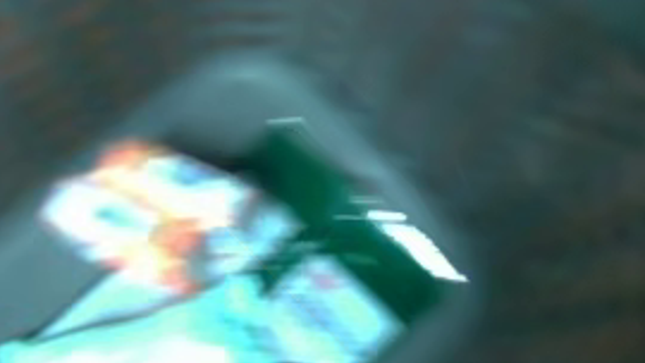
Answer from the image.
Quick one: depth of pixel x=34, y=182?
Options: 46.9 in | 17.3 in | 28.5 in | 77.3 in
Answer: 17.3 in
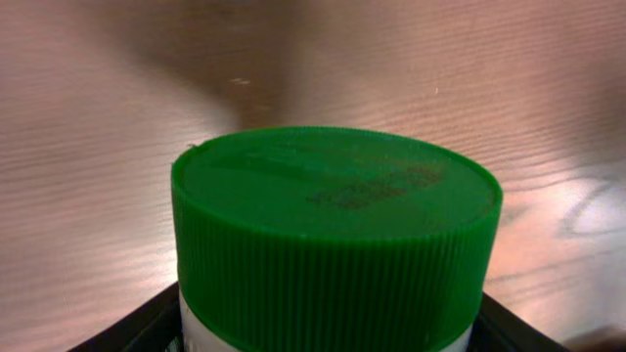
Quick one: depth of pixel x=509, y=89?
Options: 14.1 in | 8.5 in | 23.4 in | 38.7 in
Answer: 8.5 in
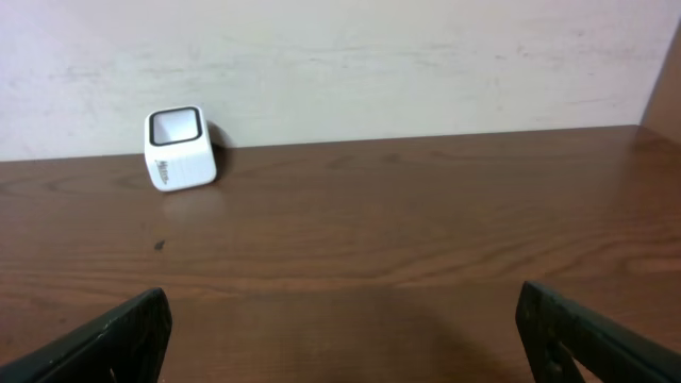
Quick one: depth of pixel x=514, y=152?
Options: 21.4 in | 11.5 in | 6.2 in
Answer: 21.4 in
